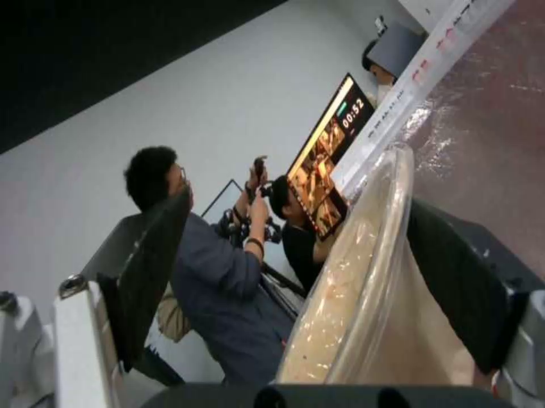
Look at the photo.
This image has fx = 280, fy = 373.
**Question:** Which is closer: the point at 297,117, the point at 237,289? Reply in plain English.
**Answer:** The point at 237,289 sits closer.

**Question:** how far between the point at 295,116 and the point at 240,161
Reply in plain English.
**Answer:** About 0.98 m.

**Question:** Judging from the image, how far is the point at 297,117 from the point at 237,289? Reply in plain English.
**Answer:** Best guess: 3.09 m.

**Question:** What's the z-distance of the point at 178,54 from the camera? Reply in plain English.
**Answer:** I'd say 3.78 m.

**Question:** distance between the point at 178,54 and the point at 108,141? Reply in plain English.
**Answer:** They're about 1.43 m apart.

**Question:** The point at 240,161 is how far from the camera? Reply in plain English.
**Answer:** It's 3.36 m away.

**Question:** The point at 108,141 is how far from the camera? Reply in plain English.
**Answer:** About 2.94 m.

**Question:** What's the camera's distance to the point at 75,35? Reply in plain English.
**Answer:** Its depth is about 2.64 m.

